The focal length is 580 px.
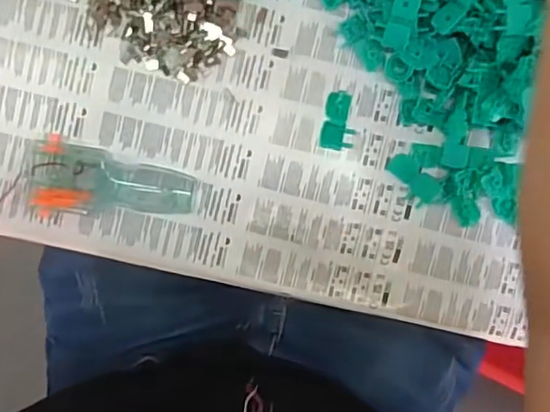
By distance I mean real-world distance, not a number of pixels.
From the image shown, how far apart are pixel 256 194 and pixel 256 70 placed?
95 millimetres

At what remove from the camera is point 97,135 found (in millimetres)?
448

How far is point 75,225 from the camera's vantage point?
0.454m

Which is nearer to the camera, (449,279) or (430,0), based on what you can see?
(430,0)

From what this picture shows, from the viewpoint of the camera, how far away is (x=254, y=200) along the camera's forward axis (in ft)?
1.477

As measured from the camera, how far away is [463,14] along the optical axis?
0.401 m

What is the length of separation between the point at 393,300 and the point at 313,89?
17.6cm

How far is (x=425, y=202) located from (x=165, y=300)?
0.253 meters

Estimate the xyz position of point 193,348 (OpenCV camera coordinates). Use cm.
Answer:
(-7.1, 12.5, 51.0)

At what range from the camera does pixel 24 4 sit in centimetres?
43.9

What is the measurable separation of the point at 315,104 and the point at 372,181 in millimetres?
74

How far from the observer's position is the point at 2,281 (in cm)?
128.9

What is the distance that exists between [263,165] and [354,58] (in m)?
0.107

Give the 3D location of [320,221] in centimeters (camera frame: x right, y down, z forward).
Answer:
(3.5, 1.2, 45.0)

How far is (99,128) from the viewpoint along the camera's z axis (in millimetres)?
448

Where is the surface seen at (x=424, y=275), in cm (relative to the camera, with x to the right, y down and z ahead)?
(11.8, 5.4, 45.7)

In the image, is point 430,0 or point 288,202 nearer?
point 430,0

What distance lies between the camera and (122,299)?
53.9 centimetres

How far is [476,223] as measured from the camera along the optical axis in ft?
1.463

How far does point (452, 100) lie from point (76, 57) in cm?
28.5
